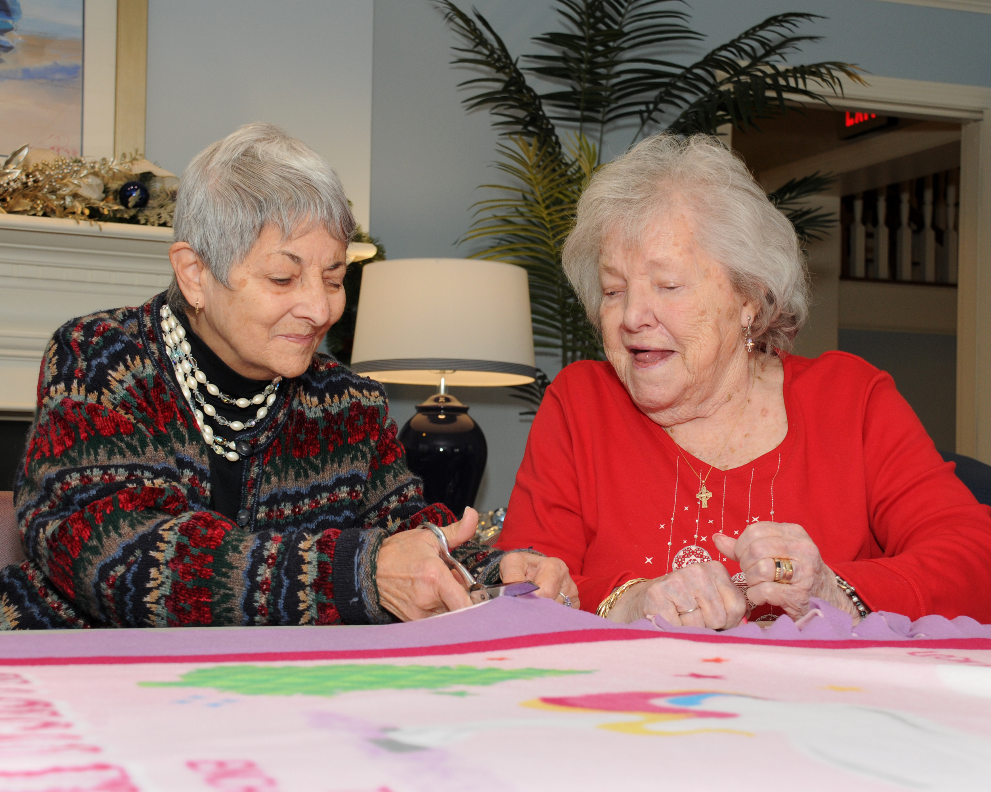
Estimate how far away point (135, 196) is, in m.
3.307
